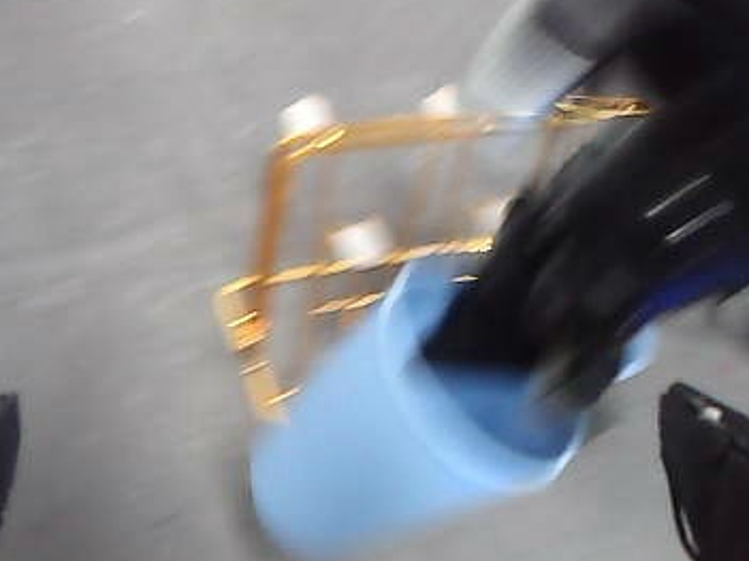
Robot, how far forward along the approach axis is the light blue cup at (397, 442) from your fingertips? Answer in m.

The light blue cup at (397, 442): 0.177 m.

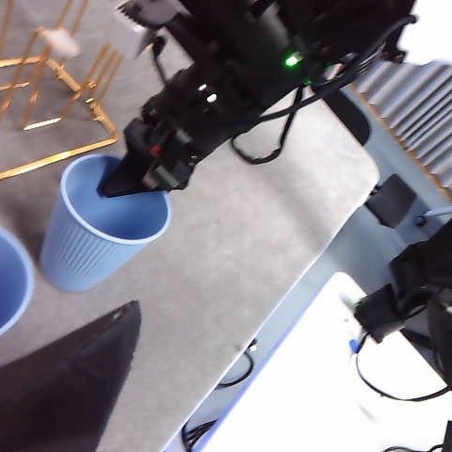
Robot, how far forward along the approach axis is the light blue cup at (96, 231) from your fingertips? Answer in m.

The light blue cup at (96, 231): 0.169 m.

